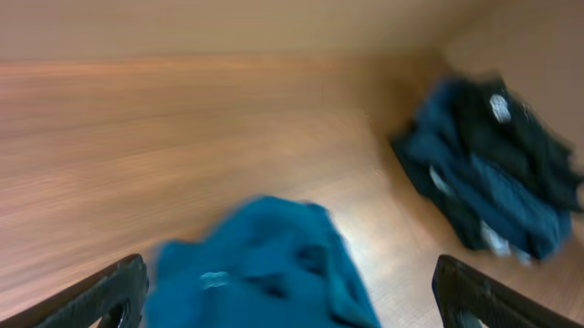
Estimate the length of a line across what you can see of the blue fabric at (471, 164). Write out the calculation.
Physical span ≈ 28.4 cm
Edge pixels: (423, 106), (547, 255)
Apparent span = √((547 - 423)² + (255 - 106)²) = 194 px
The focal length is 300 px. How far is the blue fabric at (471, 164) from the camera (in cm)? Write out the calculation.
Distance = focal length × physical span / apparent span = 300 × 28.4 / 194 = 43.9 cm
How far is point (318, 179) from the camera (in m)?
0.422
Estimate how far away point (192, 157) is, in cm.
35.6
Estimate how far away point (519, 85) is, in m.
0.721
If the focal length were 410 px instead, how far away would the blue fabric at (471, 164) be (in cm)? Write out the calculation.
Distance = focal length × physical span / apparent span = 410 × 28.4 / 194 = 60.0 cm
